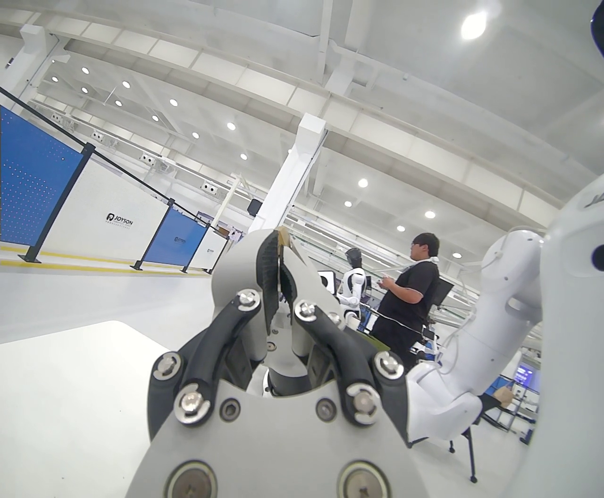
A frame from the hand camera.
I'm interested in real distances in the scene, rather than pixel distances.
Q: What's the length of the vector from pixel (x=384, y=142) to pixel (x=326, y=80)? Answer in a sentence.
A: The distance from pixel (x=384, y=142) to pixel (x=326, y=80) is 200.5 centimetres.
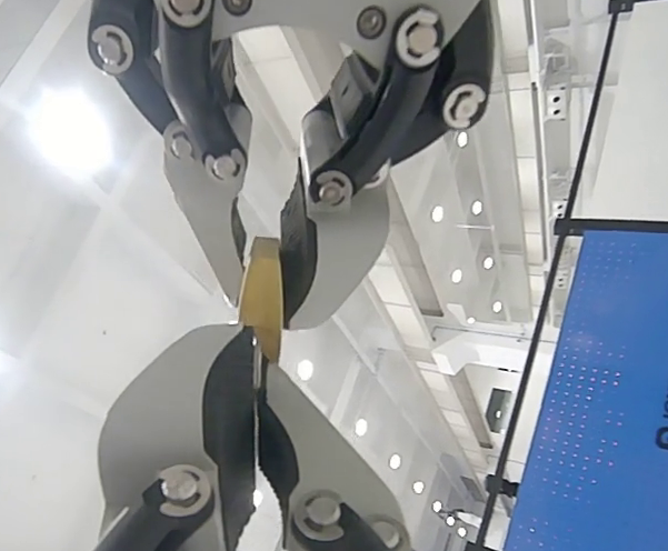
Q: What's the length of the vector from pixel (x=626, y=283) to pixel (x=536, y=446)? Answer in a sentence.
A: The distance from pixel (x=626, y=283) to pixel (x=536, y=446) is 76.7 centimetres.
